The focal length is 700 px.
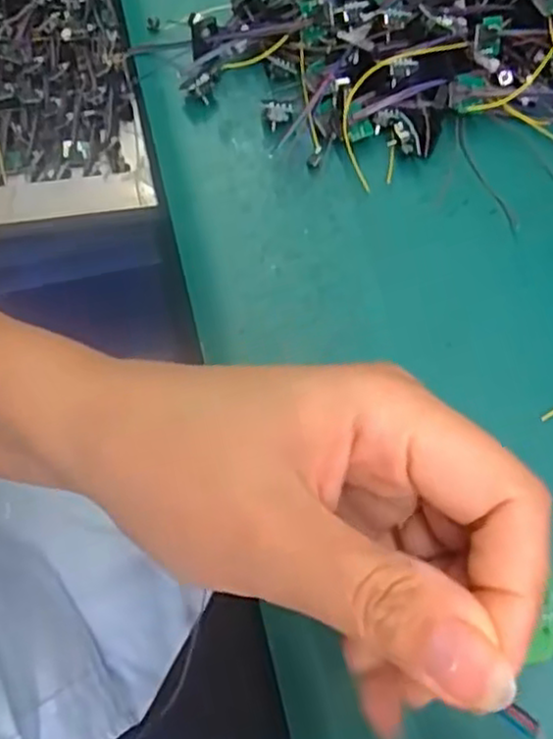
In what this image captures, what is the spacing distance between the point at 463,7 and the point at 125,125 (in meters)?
0.270

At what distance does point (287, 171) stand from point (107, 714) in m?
0.270

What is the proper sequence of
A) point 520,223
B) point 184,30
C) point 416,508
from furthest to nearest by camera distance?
1. point 184,30
2. point 520,223
3. point 416,508

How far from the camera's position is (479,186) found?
0.326m

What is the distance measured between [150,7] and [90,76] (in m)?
0.153

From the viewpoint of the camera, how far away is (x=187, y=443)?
0.569ft

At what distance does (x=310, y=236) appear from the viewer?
0.327 metres

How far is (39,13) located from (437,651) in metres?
0.535

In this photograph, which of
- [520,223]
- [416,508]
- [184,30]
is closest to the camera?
[416,508]

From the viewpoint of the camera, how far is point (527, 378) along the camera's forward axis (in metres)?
0.291

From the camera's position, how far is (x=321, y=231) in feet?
1.071

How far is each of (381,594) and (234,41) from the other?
0.955ft

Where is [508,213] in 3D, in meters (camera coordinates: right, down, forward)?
(0.111, -0.074, 0.320)

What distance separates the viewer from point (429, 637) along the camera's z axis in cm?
14.7

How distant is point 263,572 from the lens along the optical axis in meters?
0.162

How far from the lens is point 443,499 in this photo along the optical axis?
0.159 m

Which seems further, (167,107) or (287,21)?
(167,107)

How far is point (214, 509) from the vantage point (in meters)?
0.166

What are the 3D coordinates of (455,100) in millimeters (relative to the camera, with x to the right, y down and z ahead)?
(88, -131, 326)

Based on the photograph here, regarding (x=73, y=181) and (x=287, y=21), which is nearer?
(x=287, y=21)

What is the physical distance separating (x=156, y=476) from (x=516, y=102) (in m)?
0.273

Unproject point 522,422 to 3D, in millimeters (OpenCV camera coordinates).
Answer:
(102, 21, 286)

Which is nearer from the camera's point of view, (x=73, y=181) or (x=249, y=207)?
(x=249, y=207)
